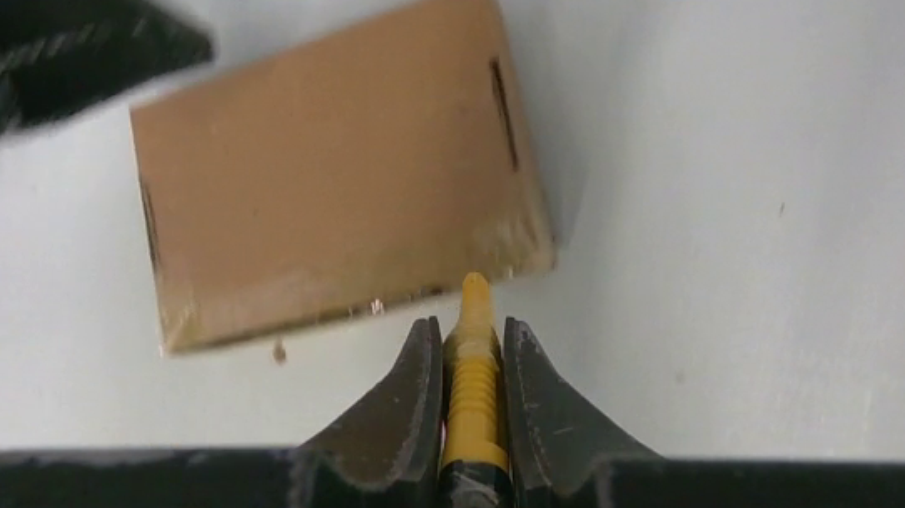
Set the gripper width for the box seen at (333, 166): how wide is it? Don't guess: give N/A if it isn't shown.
Around 14 centimeters
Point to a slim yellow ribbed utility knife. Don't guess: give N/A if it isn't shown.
(473, 391)
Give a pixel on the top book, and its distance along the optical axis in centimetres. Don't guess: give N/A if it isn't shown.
N/A
